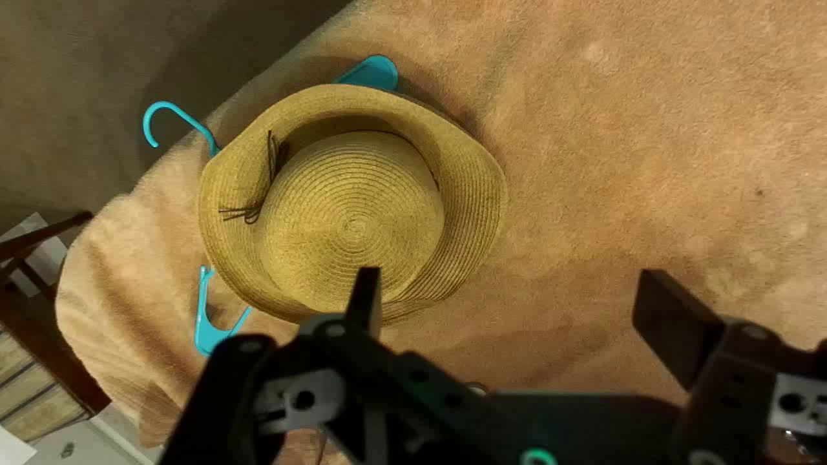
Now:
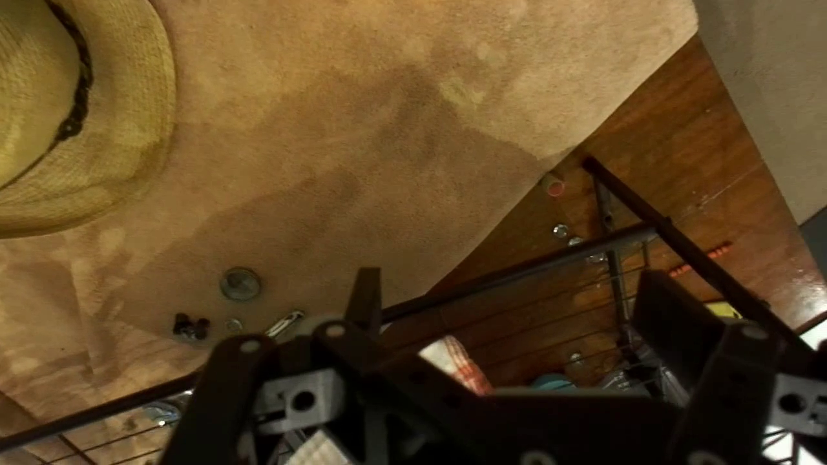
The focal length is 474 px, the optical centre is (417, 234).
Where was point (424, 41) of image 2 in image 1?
[706, 241]
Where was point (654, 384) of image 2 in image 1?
out of view
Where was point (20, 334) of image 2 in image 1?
hidden
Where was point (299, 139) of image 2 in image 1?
[570, 294]
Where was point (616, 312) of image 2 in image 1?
out of view
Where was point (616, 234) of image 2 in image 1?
out of view
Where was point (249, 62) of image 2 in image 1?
[553, 231]
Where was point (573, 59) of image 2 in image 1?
out of view
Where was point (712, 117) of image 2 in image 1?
out of view
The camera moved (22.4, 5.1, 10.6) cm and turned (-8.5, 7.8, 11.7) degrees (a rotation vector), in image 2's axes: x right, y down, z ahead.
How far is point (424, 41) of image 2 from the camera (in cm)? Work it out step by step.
Same point in image 1: (706, 241)
Lens distortion: small
Without the rotation = (706, 241) rotated by (8.5, -7.8, -11.7) degrees = (617, 123)
Shift in x = 617 − 424 = 193 px
Pixels from centre = 617 − 417 = 200 px
Depth = (focal length × move right − pixels from centre × move ahead) ÷ shift = (474 × 22.4 − 200 × 10.6) ÷ 193 = (10617.6 − 2120) ÷ 193 = 8497.6 ÷ 193 = 44.0 cm
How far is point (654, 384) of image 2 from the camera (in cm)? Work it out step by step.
Same point in image 1: out of view, so can't triangulate
Depth ≈ 64.8 cm
